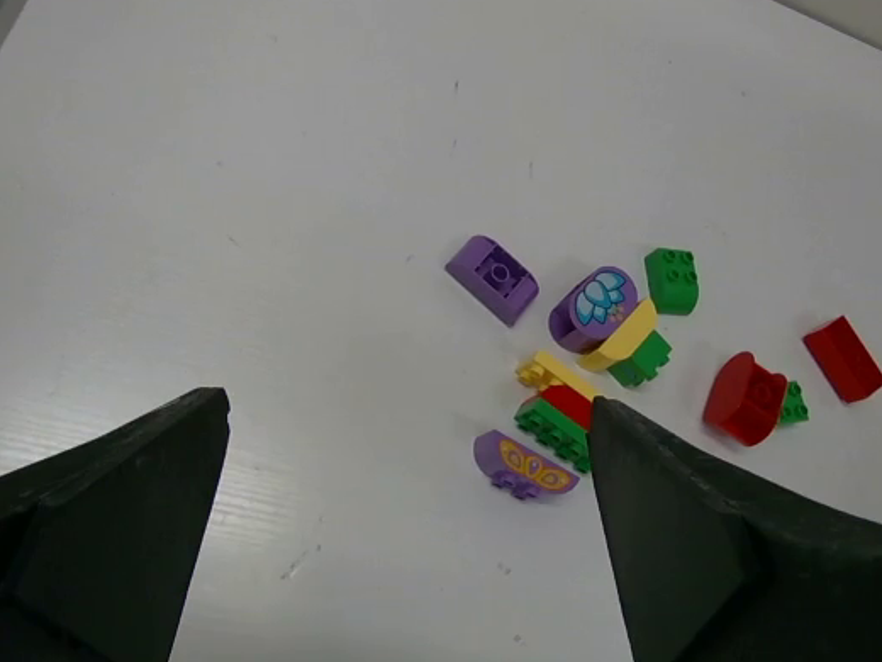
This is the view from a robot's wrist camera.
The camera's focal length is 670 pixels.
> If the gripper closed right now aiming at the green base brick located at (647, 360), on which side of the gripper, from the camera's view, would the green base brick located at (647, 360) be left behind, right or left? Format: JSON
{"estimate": "right"}
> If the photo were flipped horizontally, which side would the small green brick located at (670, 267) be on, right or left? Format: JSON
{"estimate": "left"}
